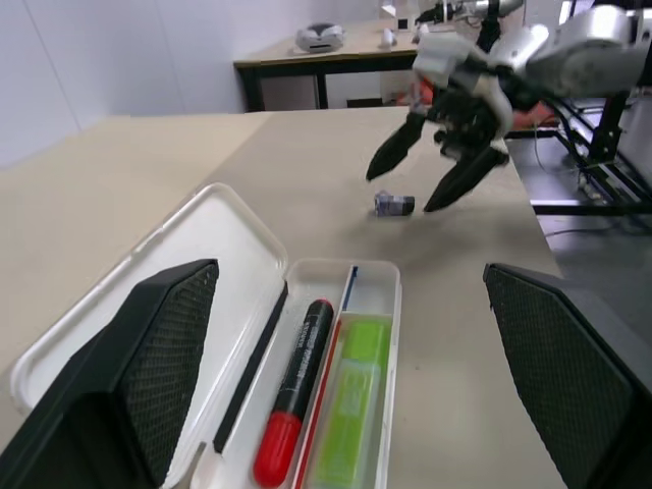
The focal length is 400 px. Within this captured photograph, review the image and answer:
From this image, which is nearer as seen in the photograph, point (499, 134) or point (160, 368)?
point (160, 368)

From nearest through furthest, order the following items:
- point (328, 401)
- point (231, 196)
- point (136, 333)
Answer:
point (136, 333) < point (328, 401) < point (231, 196)

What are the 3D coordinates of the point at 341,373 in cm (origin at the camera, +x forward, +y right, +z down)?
(24.4, 1.0, 7.8)

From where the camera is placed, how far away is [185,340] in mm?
80

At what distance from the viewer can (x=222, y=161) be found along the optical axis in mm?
591

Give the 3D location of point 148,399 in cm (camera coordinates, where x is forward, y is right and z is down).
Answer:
(6.3, -2.8, 2.4)

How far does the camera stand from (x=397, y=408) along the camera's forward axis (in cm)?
22.4

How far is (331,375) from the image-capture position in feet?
0.81

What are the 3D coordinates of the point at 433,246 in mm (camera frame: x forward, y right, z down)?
(357, 95, 0)

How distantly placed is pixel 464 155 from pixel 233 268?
21.1 cm

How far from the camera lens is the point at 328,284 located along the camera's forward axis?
0.32 metres

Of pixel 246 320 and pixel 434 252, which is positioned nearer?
pixel 246 320

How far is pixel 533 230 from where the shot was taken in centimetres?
36.4

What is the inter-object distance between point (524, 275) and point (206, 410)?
0.19 meters

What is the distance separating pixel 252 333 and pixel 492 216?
0.847ft

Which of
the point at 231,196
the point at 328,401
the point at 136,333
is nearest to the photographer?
the point at 136,333

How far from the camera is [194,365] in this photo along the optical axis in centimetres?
8.5

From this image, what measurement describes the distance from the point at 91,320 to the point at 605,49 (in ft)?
1.30

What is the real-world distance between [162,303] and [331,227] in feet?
1.08

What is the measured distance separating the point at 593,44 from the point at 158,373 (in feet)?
1.24

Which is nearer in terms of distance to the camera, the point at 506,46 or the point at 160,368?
the point at 160,368

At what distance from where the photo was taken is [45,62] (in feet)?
2.27

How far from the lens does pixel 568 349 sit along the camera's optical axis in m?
0.07
